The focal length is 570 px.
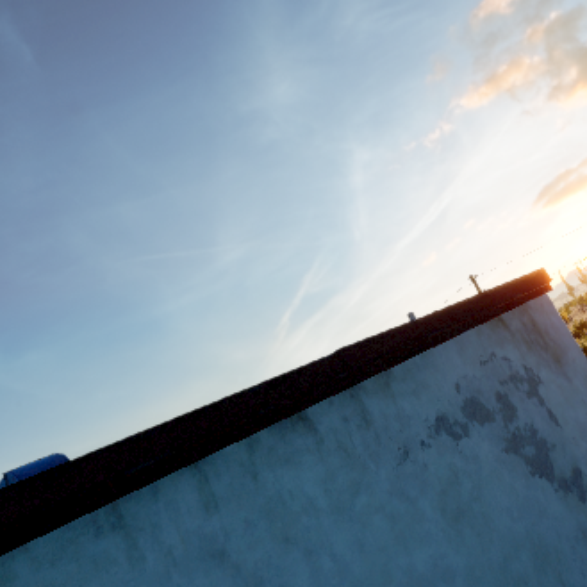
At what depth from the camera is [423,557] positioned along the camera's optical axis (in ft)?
12.8

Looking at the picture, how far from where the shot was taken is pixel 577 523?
470cm

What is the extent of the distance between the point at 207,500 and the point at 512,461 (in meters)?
2.58

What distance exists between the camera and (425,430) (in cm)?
437

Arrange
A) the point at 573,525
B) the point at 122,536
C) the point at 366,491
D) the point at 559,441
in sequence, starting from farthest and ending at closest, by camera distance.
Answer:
1. the point at 559,441
2. the point at 573,525
3. the point at 366,491
4. the point at 122,536

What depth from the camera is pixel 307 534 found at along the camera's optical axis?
3.62 m

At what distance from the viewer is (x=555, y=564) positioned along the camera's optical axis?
4406mm

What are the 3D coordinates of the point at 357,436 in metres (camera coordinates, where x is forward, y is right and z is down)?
(4.08, 0.49, 0.97)

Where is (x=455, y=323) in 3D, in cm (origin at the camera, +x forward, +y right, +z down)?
(494, 147, 26)

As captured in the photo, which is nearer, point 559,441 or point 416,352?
point 416,352

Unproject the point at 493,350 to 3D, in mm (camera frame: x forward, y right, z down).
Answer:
(5151, 1880, 526)

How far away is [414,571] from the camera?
3840 mm

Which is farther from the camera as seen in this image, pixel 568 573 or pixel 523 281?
pixel 523 281

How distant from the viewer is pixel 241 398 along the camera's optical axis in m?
3.70

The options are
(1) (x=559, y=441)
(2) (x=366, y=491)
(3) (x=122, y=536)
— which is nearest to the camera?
(3) (x=122, y=536)

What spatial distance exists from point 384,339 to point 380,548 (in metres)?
1.41

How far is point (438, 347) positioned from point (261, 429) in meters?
1.85

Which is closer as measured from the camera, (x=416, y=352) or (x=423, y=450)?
(x=423, y=450)

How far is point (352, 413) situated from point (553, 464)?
2.08 metres

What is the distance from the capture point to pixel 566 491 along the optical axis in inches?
189

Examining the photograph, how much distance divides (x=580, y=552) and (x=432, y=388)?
1782mm

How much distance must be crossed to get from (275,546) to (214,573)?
37cm

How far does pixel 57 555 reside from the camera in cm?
304
